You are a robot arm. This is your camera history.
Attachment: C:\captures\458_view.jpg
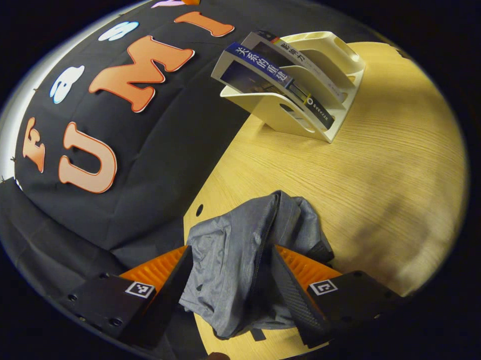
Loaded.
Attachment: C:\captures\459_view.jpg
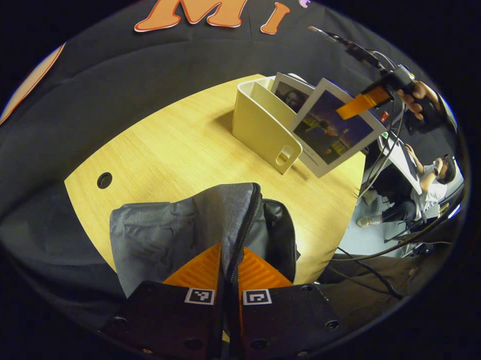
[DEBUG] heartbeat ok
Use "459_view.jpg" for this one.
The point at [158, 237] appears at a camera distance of 28.6 cm.
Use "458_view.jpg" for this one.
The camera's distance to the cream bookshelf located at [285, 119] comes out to 28.8 cm.
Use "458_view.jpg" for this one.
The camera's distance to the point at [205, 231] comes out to 39.8 cm.
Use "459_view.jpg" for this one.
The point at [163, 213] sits 31.2 cm from the camera.
